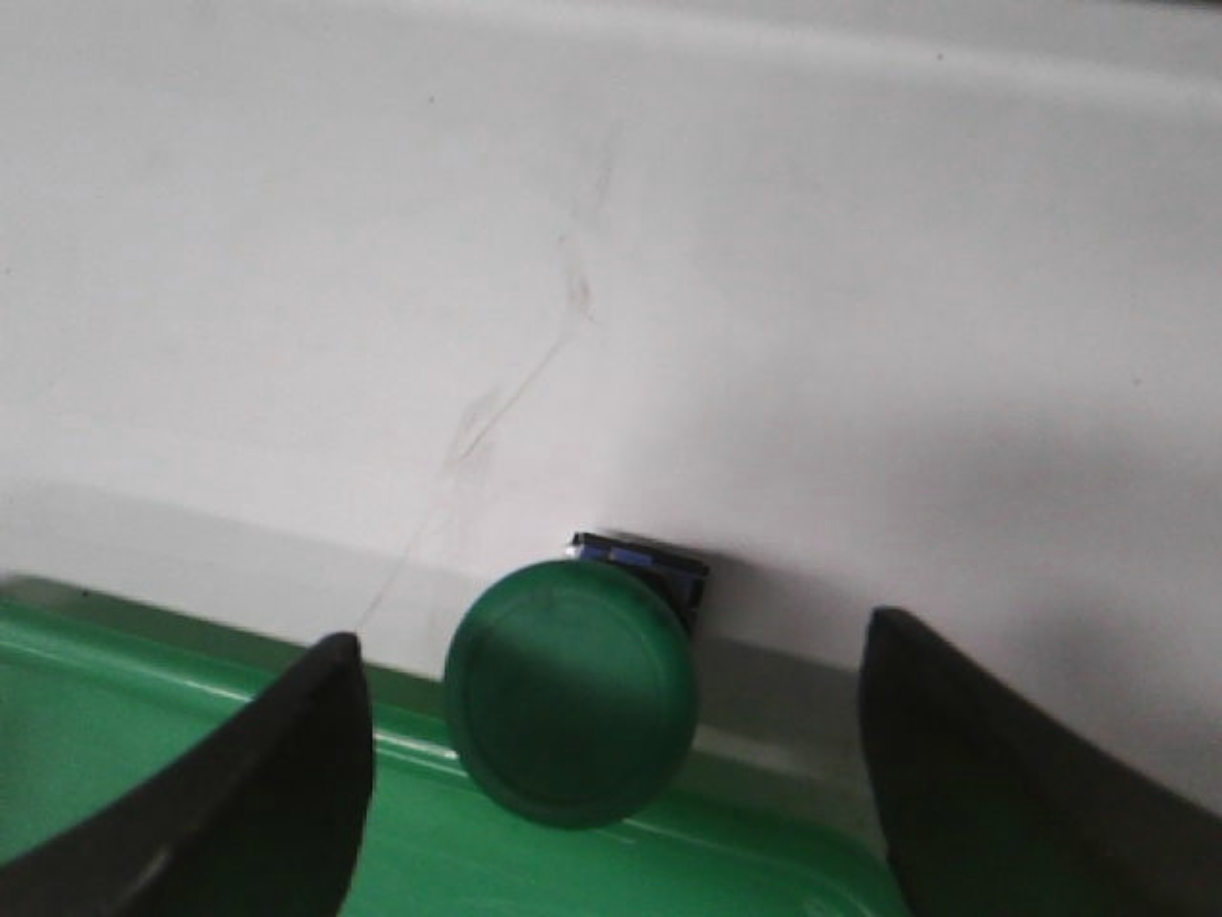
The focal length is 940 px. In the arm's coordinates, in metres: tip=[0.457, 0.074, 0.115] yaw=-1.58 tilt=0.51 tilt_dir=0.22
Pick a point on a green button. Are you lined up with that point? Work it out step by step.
Green button: at (569, 679)
Where the gripper would land: (646, 675)
Error right in the picture ≈ -0.011 m
Error up in the picture ≈ -0.001 m
Picture right, in the arm's axes = (cos(yaw), sin(yaw)) = (cos(-1.58), sin(-1.58)) = (-0.009, -1.000)
Picture up, in the arm's axes = (-sin(yaw), cos(yaw)) = (1.000, -0.009)
Move = error right × picture right + error up × picture up = -0.011 × (-0.009, -1.000) + (-0.001) × (1.000, -0.009) = (-0.001, 0.011) m
Goal = tip + move = (0.457, 0.074) + (-0.001, 0.011) = (0.456, 0.085) m
Length of the move = √((-0.001)² + 0.011²) = 0.011 m
Lined up (within 0.02 m)? 0.011 < 0.02, so yes
